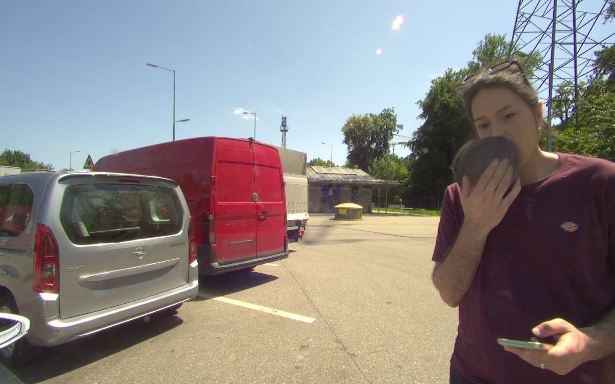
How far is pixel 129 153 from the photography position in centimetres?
663

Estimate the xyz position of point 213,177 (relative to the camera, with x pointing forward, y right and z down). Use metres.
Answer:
(4.89, -1.46, -0.31)

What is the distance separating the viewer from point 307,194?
31.4ft

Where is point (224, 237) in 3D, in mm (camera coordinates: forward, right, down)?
(4981, -1325, 604)

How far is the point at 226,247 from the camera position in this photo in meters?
5.03

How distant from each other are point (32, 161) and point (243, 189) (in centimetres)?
8827

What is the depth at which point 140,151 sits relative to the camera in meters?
6.32

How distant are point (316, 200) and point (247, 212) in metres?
23.9

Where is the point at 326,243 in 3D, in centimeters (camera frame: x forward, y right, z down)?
(1132, 67, 156)

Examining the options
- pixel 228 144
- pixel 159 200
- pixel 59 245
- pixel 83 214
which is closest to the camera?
pixel 59 245

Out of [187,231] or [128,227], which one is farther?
[187,231]

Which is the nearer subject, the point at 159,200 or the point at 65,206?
the point at 65,206

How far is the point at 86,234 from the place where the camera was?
3.04 m

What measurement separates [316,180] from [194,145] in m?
22.5

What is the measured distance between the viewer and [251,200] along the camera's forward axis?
5.46 m

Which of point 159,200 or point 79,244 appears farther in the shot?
point 159,200

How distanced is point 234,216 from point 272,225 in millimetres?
905

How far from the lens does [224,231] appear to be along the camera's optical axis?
16.4ft

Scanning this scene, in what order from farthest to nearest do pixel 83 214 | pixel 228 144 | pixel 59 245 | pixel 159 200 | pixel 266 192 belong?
pixel 266 192 > pixel 228 144 > pixel 159 200 > pixel 83 214 > pixel 59 245

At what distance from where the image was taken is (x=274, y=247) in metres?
5.90

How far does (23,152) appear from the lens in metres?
68.2

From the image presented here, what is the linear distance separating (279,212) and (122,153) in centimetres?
373

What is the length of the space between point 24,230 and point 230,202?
266cm
